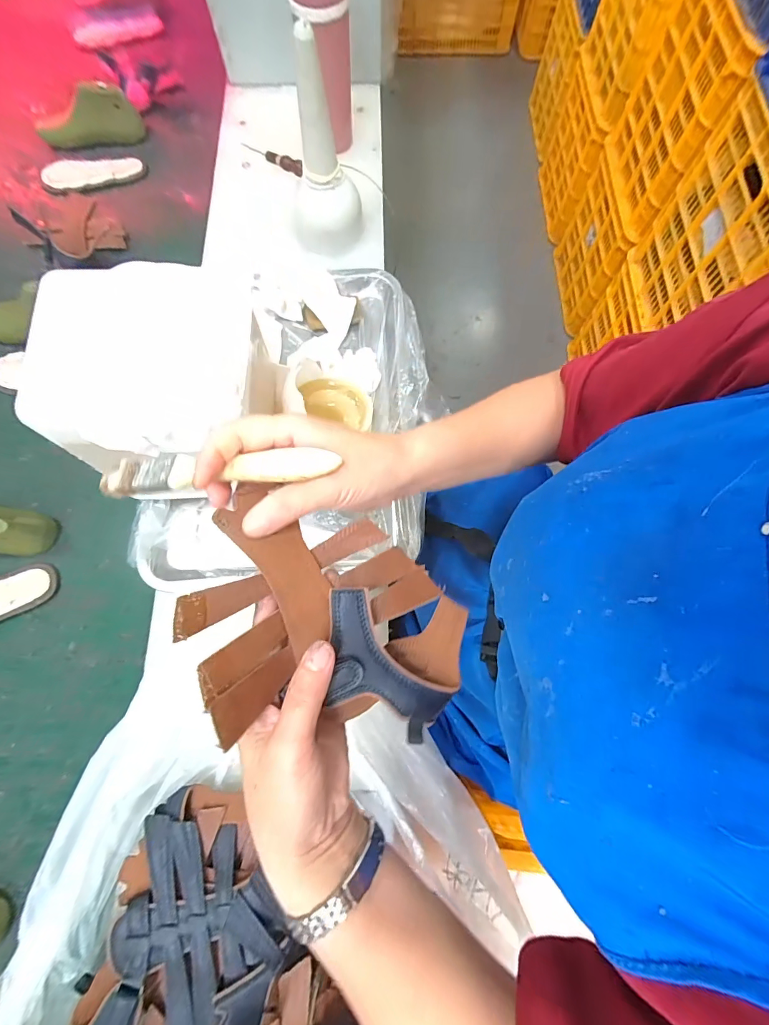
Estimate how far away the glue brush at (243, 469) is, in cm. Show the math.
Edge pixels: (101, 480), (339, 468)
Real size across the line of sight ≈ 13.7 cm
Apparent size = √((339 - 101)² + (480 - 468)²) = 238 px
Focal length ≈ 400 px
Distance = focal length × real size / apparent size = 400 × 13.7 / 238 = 23.0 cm
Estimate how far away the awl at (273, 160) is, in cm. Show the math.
Edge pixels: (242, 144), (302, 173)
Real size across the line of sight ≈ 9.8 cm
Apparent size = √((302 - 242)² + (173 - 144)²) = 67 px
Distance = focal length × real size / apparent size = 400 × 9.8 / 67 = 58.5 cm
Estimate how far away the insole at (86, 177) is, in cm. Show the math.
Edge pixels: (40, 176), (146, 173)
Real size across the line of sight ≈ 16.7 cm
Apparent size = √((146 - 40)² + (176 - 173)²) = 106 px
Distance = focal length × real size / apparent size = 400 × 16.7 / 106 = 63.0 cm
